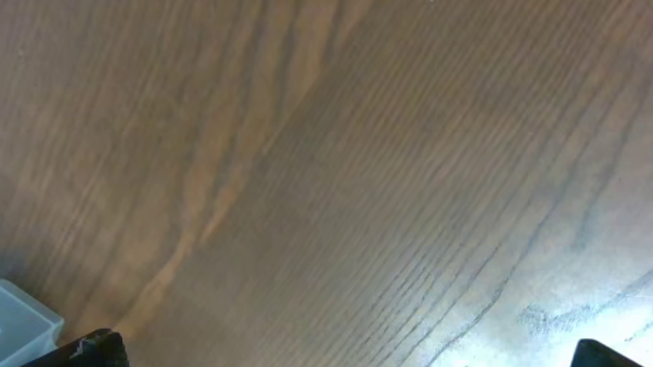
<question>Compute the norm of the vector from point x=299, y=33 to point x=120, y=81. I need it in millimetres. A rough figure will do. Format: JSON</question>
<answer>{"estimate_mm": 123}</answer>
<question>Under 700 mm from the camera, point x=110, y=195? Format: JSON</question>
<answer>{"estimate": true}</answer>
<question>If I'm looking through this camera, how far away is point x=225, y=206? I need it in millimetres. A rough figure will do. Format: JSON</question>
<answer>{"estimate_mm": 301}</answer>
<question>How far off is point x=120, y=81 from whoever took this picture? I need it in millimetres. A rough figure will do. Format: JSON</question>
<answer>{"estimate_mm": 302}</answer>
